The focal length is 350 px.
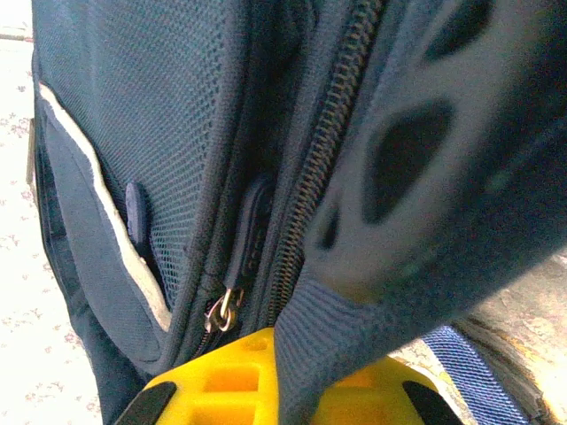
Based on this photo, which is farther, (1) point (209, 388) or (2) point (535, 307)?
(2) point (535, 307)

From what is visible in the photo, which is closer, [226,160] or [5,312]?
[226,160]

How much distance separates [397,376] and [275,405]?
0.078 feet

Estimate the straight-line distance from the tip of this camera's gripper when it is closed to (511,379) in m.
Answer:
0.077

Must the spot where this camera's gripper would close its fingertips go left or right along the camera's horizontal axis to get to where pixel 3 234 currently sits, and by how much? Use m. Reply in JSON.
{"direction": "left", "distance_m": 0.416}

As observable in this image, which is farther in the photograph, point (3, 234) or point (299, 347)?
point (3, 234)

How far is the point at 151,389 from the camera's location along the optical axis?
62 mm

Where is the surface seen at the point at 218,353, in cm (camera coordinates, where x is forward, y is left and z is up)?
(7.5, 1.5, -3.1)

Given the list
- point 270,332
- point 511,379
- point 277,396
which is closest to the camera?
point 277,396

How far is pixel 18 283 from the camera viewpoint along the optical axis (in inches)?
19.99

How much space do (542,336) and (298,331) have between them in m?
0.083

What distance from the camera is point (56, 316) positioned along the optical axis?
1.741ft

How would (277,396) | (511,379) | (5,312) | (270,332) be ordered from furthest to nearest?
1. (5,312)
2. (511,379)
3. (270,332)
4. (277,396)

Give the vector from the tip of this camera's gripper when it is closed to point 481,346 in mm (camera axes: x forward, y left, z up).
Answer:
(23, -66, -10)

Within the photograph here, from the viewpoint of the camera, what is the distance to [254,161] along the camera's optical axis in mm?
94

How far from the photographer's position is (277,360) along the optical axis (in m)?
0.070

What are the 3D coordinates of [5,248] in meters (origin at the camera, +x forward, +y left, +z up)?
(0.505, 0.412, -0.053)

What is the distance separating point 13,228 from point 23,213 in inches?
1.01

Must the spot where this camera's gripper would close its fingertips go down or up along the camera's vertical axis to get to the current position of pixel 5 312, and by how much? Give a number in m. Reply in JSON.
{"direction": "down", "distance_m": 0.109}

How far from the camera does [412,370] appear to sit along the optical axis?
6.7 cm

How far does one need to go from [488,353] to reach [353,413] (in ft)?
0.265

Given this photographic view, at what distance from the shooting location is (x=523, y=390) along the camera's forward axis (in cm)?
11.0

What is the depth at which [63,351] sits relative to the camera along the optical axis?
0.530 m

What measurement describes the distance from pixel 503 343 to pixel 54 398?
629 millimetres

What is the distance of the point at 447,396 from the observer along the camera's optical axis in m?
0.130

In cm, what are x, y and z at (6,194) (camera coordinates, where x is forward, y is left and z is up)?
(51.5, 41.9, 2.7)
